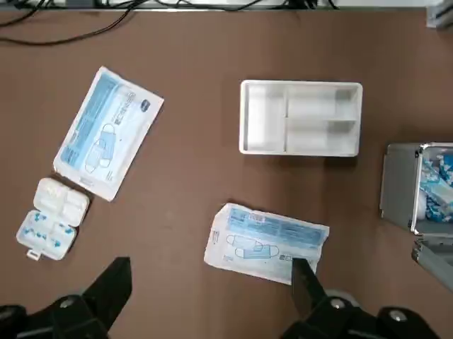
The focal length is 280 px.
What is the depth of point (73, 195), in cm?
58.1
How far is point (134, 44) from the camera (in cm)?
56.3
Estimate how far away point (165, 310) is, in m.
0.610
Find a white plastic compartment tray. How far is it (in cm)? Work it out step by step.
Position in the image: (290, 118)
Endpoints: (240, 116), (359, 120)
Size in pixels = sqrt((359 - 240)**2 + (120 - 116)**2) = 119 px
Actual size ~ 23.3 cm
Distance from the camera = focal length * actual size / size in pixels = 280 * 23.3 / 119 = 54.8 cm
